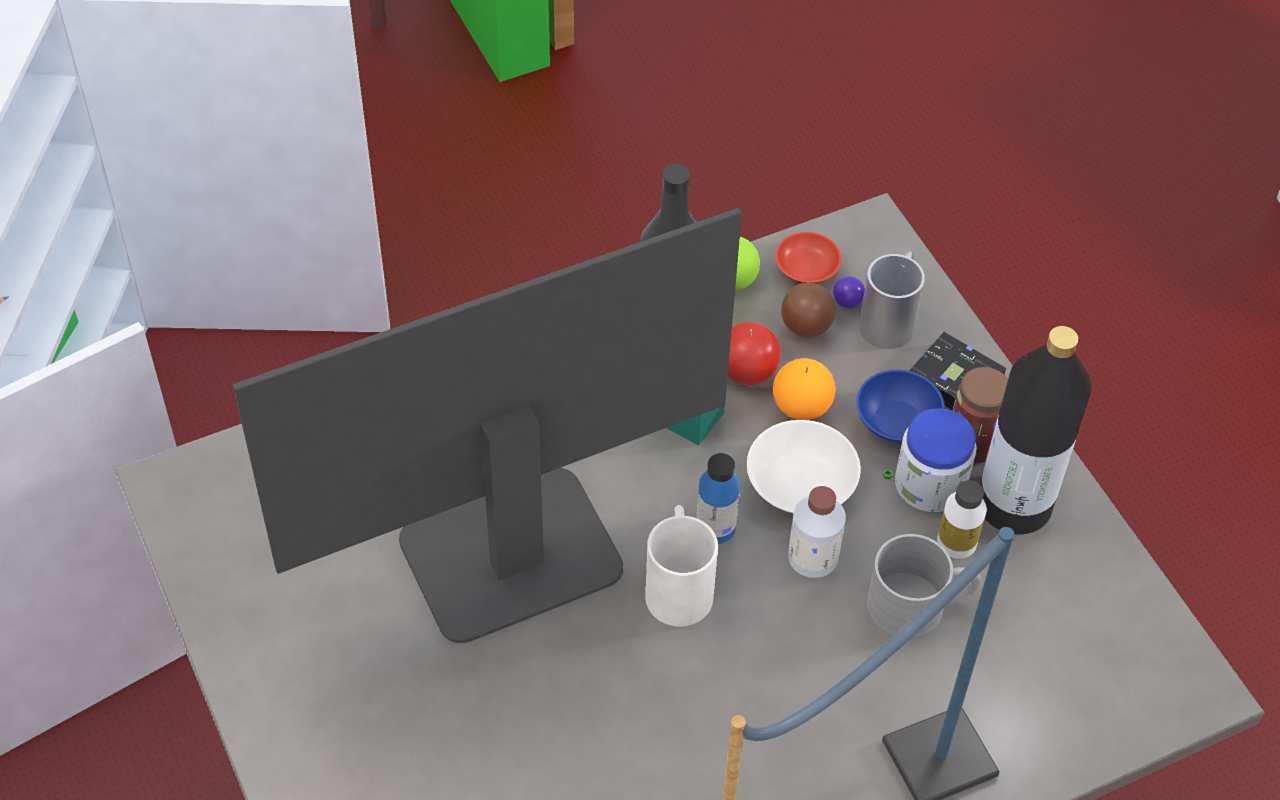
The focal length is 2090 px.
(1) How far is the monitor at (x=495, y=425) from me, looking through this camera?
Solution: The estimated depth of the monitor at (x=495, y=425) from the camera is 2.13m.
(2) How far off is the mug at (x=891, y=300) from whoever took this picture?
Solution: Looking through the camera, the mug at (x=891, y=300) is about 2.47m away.
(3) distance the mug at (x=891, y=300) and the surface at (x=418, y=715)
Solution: The mug at (x=891, y=300) and the surface at (x=418, y=715) are 0.74m apart.
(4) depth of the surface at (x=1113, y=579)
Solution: The depth of the surface at (x=1113, y=579) is 2.36m.
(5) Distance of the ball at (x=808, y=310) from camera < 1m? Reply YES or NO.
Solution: NO
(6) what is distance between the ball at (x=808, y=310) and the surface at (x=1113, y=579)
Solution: The ball at (x=808, y=310) and the surface at (x=1113, y=579) are 0.48m apart.
